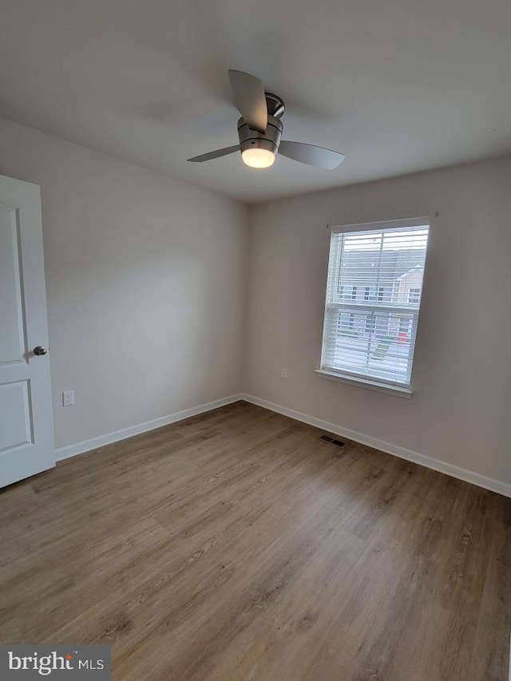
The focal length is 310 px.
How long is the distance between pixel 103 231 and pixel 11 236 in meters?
0.69

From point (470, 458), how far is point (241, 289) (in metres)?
2.91

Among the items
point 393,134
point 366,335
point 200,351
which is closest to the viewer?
point 393,134

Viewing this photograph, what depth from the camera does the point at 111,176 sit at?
8.55 ft

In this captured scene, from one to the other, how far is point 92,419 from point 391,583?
2.51 meters

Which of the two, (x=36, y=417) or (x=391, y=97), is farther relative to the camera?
(x=36, y=417)

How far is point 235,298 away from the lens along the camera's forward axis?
3.93 m

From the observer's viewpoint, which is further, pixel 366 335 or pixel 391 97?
pixel 366 335

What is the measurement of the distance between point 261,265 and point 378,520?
2.87 meters

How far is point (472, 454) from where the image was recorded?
2.52m

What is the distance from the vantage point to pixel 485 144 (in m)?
2.08

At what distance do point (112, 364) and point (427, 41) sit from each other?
2.93 meters

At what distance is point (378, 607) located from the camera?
1.50m

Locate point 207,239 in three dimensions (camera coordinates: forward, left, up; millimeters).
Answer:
(3457, 538, 1120)

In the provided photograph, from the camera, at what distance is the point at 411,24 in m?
1.20

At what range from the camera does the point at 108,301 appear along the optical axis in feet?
8.96

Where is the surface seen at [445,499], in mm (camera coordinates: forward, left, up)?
(2307, -1415, -1181)

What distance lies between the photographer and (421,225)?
8.60 ft

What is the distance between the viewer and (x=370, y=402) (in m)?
3.03

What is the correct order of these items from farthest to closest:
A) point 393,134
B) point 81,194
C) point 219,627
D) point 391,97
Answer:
point 81,194
point 393,134
point 391,97
point 219,627

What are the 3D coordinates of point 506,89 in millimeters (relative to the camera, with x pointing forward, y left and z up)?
(1519, -1228, 1230)

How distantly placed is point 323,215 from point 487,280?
5.26ft
